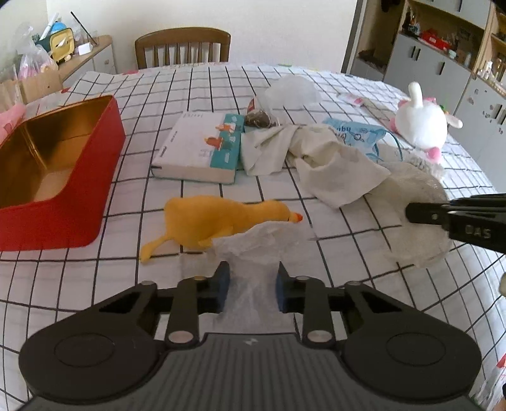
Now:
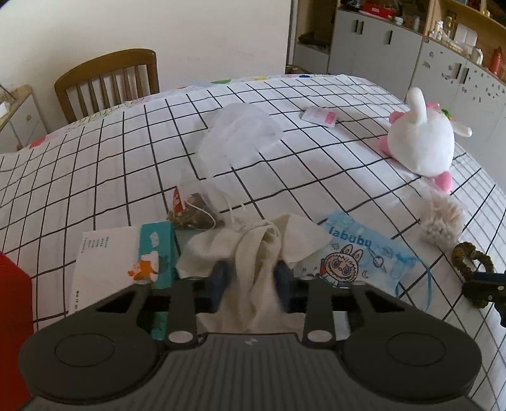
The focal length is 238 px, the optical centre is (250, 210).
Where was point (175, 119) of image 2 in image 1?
[249, 78]
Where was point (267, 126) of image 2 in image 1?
[311, 93]
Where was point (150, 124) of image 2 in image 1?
[230, 77]
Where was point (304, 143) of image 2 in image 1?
[335, 109]
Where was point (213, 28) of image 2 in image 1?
[282, 26]
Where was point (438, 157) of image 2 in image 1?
[429, 132]
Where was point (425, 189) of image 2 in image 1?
[418, 156]
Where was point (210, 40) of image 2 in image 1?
[278, 36]
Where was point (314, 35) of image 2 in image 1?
[374, 53]
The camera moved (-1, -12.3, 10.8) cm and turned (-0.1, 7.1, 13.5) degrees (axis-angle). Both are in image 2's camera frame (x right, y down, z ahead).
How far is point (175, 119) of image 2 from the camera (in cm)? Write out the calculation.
Same point in image 1: (249, 78)
Lens distortion: too large to triangulate
Depth by eye ≈ 31.3 cm
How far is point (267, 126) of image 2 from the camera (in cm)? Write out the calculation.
Same point in image 1: (311, 93)
Lens distortion: too large to triangulate
Depth by eye ≈ 27.8 cm
